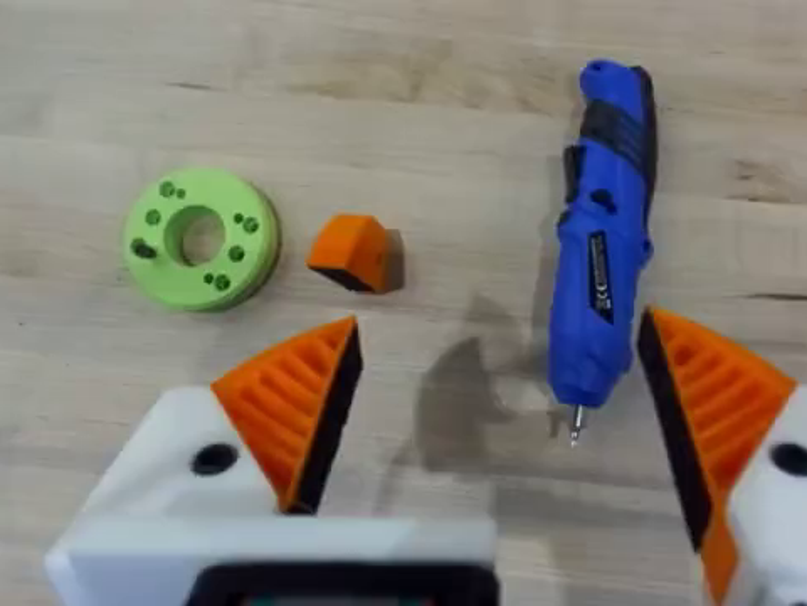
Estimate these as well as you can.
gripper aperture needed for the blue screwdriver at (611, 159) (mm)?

Roughly 52mm.

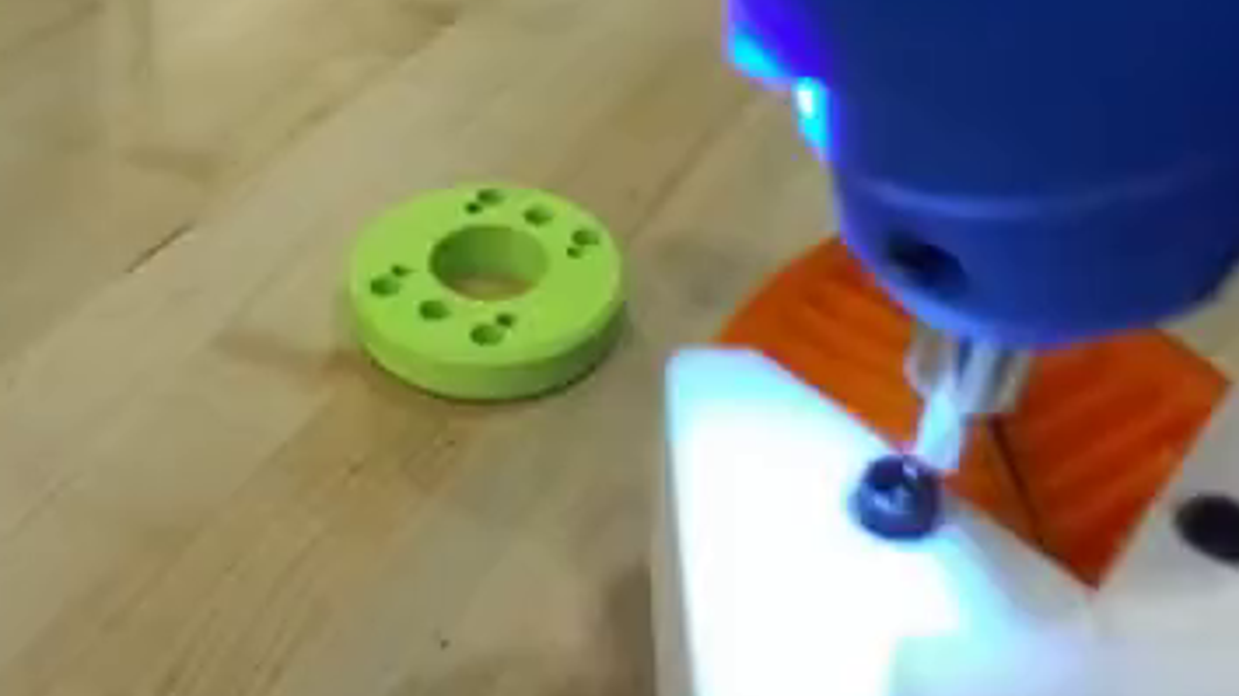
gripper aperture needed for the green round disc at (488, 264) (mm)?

Roughly 85mm.

